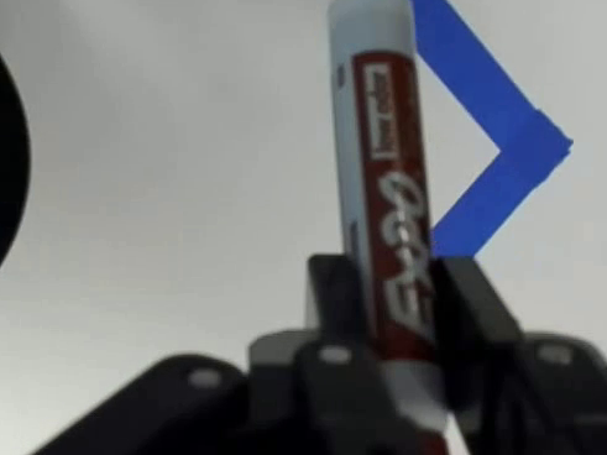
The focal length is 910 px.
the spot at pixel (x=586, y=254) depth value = 41.0 cm
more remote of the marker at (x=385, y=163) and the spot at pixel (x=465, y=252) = the spot at pixel (x=465, y=252)
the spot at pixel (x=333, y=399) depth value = 11.6 cm
